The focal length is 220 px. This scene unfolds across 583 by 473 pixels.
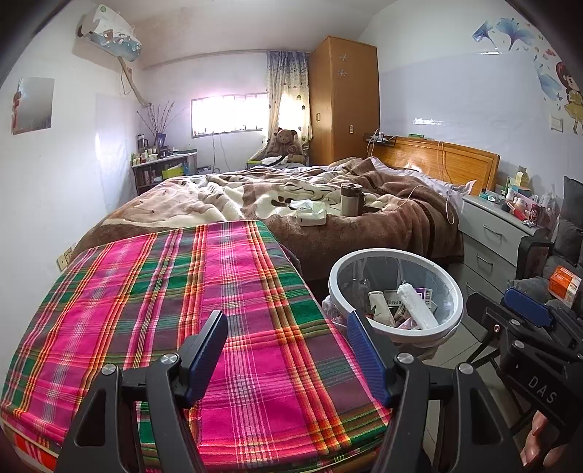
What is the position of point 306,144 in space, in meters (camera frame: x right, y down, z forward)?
(0.225, -1.401, 2.592)

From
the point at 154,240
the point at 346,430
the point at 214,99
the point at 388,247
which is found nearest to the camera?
the point at 346,430

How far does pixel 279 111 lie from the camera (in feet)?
7.679

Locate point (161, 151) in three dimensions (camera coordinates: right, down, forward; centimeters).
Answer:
(-148.8, -120.3, 209.8)

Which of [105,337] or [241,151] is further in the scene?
[241,151]

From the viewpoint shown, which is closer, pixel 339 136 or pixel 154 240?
pixel 154 240

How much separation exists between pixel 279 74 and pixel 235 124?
868mm

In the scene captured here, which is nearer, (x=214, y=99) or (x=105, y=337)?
(x=105, y=337)

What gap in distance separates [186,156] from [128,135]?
0.797 metres

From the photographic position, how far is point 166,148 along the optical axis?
217.9cm

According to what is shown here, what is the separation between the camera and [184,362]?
0.239 ft

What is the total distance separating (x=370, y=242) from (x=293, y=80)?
8.386 feet

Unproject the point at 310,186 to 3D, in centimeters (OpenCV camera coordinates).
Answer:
(9.6, -31.2, 99.0)

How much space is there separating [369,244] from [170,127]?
2767 mm

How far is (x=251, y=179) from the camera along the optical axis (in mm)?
1334

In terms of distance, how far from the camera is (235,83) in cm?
212.1

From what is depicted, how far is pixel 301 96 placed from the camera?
2.264 meters

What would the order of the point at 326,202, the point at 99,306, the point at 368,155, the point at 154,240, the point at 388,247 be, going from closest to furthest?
the point at 99,306
the point at 154,240
the point at 388,247
the point at 326,202
the point at 368,155

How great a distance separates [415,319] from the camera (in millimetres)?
299

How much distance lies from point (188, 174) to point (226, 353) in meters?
2.410

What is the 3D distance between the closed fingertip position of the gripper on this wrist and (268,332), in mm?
148

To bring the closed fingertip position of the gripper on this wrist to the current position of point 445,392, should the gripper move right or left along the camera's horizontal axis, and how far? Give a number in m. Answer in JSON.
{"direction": "right", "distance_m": 0.060}

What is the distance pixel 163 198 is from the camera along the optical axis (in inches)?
39.80

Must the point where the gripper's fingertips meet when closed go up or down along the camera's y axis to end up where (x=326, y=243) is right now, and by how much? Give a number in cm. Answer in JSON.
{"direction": "up", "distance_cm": 7.2}

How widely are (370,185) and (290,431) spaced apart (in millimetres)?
1369

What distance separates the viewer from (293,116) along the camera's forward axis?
7.877 ft

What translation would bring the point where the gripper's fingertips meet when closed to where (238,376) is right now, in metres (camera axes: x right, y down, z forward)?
(-0.052, 0.091, 0.072)
